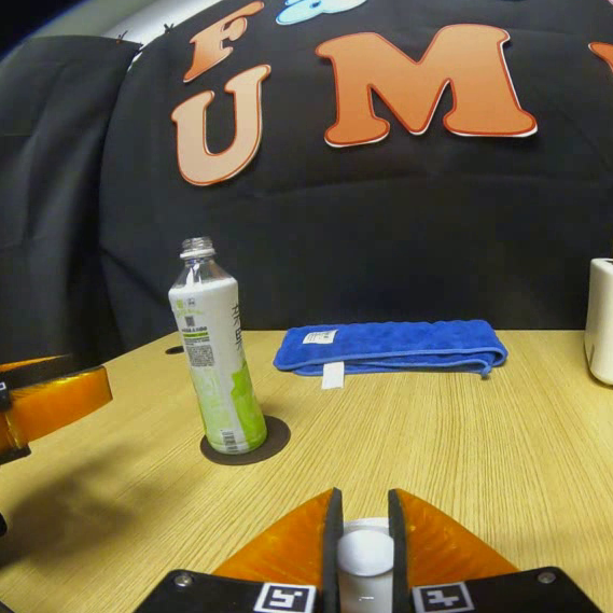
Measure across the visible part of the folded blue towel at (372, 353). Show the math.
Physical span ≈ 36.2 cm
Opposite edges: (273, 360), (503, 345)
Span in pixels = √((503 − 273)² + (360 − 345)²) = 230 px
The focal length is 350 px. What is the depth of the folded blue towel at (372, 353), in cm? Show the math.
Depth = focal length × physical span ÷ span in pixels = 350 × 36.2 ÷ 230 = 55.1 cm
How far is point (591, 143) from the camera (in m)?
0.387
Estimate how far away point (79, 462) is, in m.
0.265
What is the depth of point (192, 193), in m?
0.657
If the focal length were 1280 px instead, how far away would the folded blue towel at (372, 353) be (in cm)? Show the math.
Depth = focal length × physical span ÷ span in pixels = 1280 × 36.2 ÷ 230 = 201.5 cm
